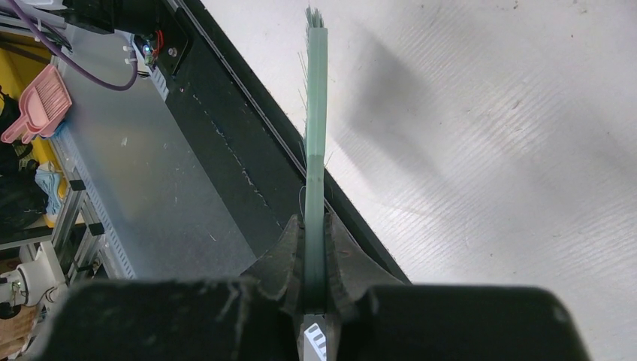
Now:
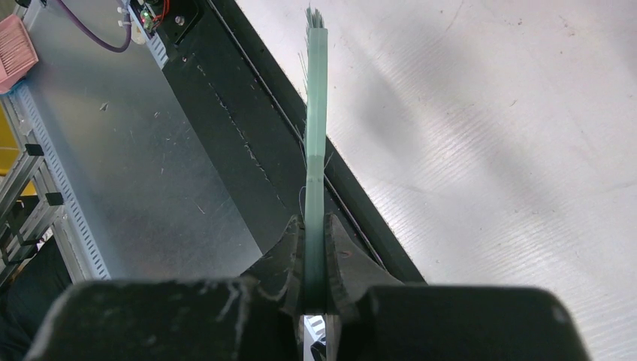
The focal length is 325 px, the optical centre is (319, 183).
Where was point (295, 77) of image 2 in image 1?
[281, 98]
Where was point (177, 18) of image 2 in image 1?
[170, 50]
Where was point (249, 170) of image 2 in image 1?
[249, 196]
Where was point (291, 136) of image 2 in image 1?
[285, 159]
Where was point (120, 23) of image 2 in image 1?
[127, 61]
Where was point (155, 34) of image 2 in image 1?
[156, 67]
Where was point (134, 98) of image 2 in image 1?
[146, 131]
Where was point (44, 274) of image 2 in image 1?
hidden
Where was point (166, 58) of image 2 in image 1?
[167, 90]
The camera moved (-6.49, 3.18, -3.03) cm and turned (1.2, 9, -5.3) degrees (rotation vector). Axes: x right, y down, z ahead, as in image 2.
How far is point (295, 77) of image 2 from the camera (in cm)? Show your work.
In image 1: (281, 98)
Lens distortion: small
Without the rotation = (281, 98) rotated by (-1.2, -9, 5.3) degrees = (236, 97)
Parallax in x = 236 - 295 = -59 px
Pixels from centre = 236 - 319 = -83 px
Depth = (focal length · move right - pixels from centre · move ahead) / parallax = (325 · (-6.49) - (-83) · (-3.03)) / (-59) = (-2109.25 - 251.49) / (-59) = -2360.74 / (-59) = 40.0 cm
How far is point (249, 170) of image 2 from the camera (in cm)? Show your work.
In image 1: (249, 196)
Lens distortion: small
Without the rotation = (249, 196) rotated by (-1.2, -9, 5.3) degrees = (192, 194)
Parallax in x = 192 - 249 = -57 px
Pixels from centre = 192 - 319 = -127 px
Depth = (focal length · move right - pixels from centre · move ahead) / parallax = (325 · (-6.49) - (-127) · (-3.03)) / (-57) = (-2109.25 - 384.81) / (-57) = -2494.06 / (-57) = 43.8 cm
